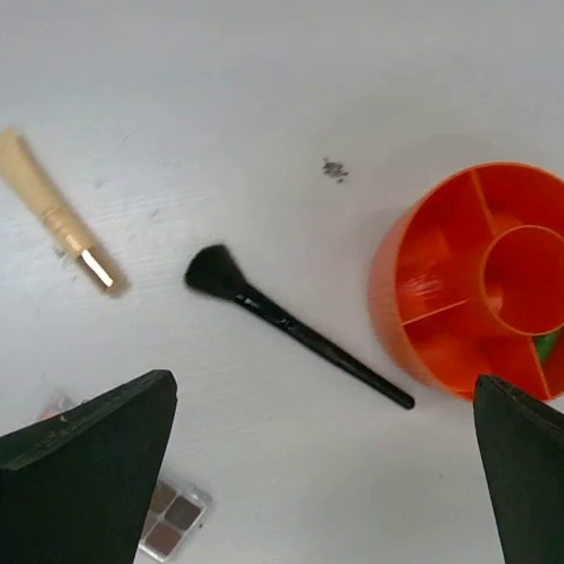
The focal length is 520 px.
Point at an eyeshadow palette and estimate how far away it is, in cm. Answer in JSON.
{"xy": [178, 512], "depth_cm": 35.1}
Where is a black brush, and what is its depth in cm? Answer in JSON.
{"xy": [212, 275], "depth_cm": 35.2}
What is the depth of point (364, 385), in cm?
38.2
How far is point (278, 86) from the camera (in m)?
0.38
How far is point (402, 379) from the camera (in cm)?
38.6
